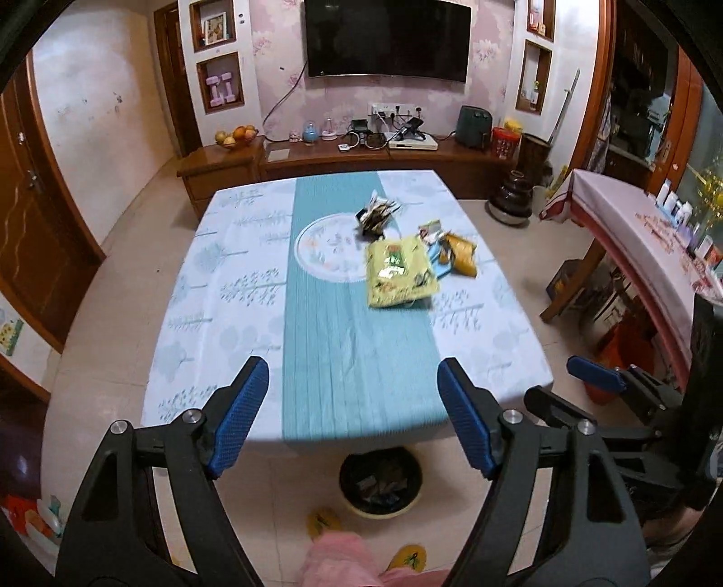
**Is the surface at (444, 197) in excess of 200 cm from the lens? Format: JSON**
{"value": false}

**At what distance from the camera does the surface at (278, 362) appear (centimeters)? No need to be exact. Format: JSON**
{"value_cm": 42}

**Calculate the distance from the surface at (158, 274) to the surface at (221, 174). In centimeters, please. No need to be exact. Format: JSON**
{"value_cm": 78}

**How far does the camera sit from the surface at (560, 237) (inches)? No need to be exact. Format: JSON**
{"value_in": 74}

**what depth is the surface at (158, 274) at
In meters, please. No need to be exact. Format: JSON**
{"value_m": 1.52}

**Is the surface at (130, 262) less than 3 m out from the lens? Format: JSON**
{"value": true}

